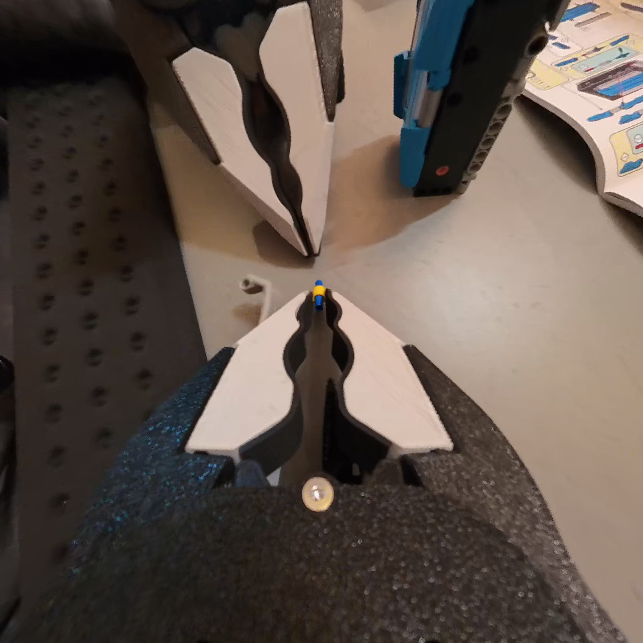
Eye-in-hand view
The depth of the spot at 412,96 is 0.142 m.
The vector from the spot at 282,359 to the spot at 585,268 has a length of 0.182 m.
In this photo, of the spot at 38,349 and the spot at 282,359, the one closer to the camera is the spot at 282,359.
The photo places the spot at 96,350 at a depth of 0.145 m.
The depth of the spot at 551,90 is 0.177 m.
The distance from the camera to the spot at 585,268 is 0.155 m.
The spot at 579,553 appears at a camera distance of 0.120 m.
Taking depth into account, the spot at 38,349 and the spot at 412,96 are 0.244 m apart.
